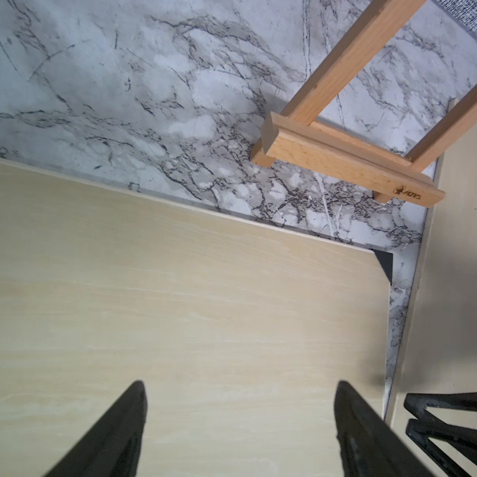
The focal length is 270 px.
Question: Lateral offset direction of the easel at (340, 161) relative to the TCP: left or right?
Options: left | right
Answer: right

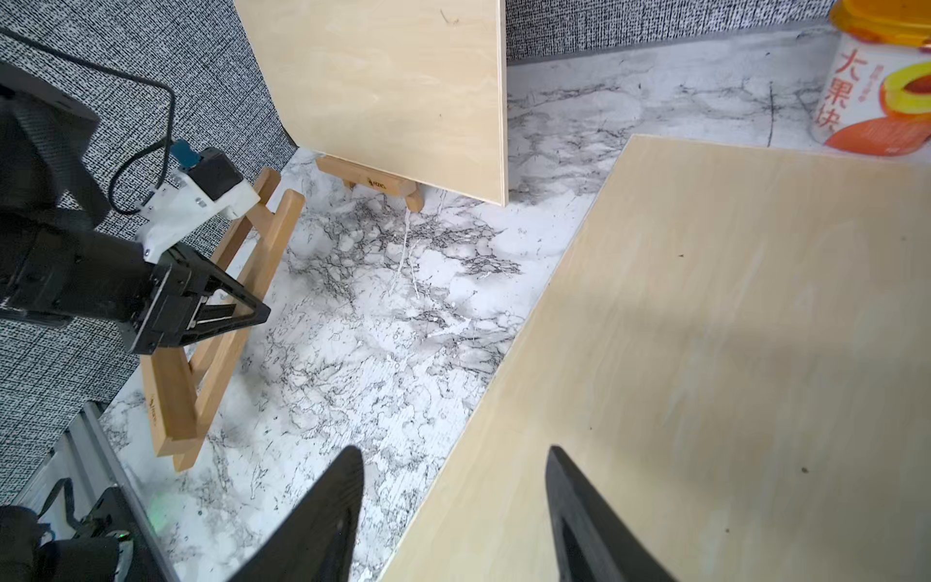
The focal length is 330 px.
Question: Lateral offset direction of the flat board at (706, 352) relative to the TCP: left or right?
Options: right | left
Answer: right

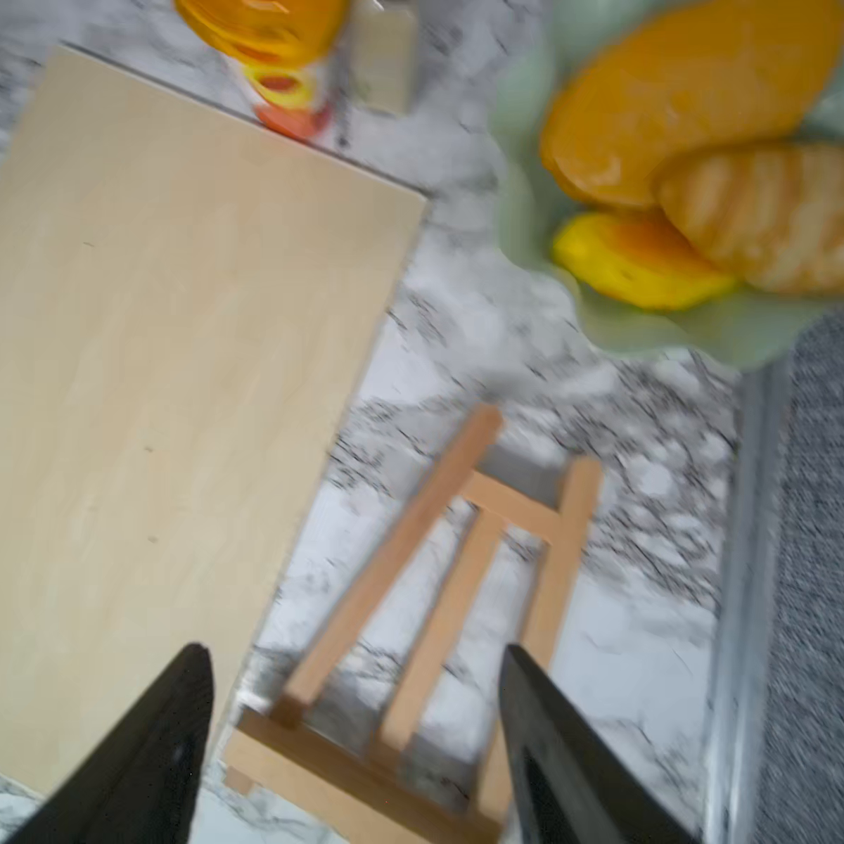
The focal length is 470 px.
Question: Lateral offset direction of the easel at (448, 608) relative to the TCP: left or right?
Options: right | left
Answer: right

